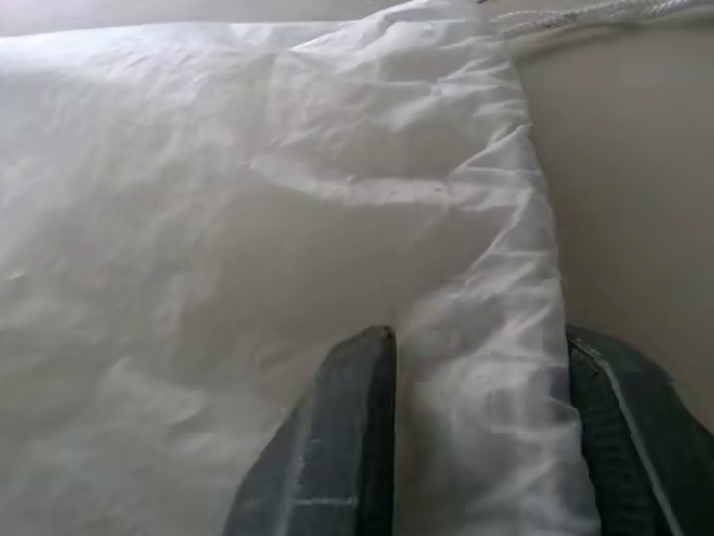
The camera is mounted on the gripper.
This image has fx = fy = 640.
The camera is separated from the spot at pixel (588, 445) by 8 cm.
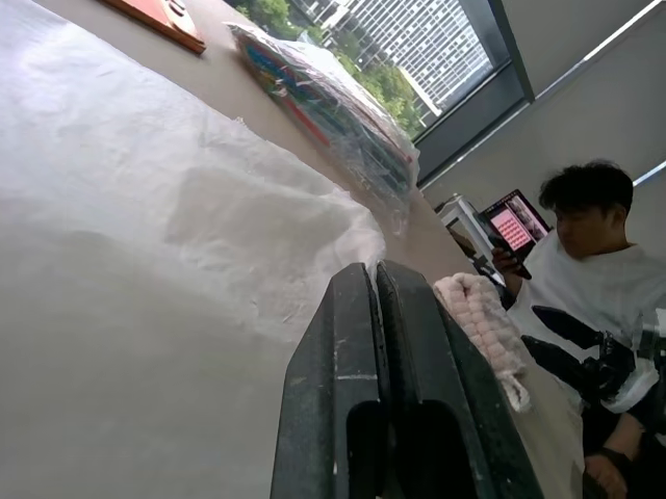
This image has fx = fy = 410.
The camera is separated from the spot at pixel (193, 75) by 38 cm.
